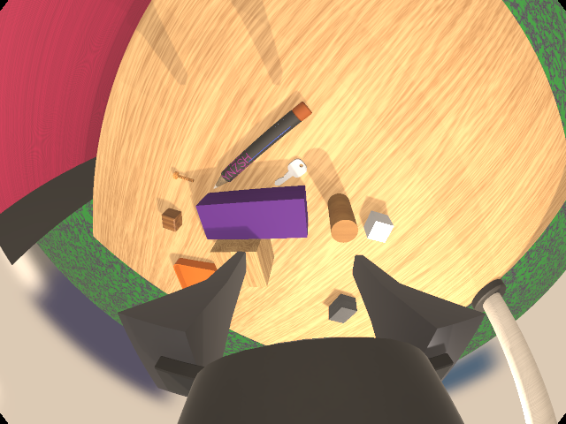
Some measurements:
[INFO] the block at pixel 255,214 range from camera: 22 cm
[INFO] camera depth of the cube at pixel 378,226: 22 cm
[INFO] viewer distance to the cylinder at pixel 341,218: 19 cm
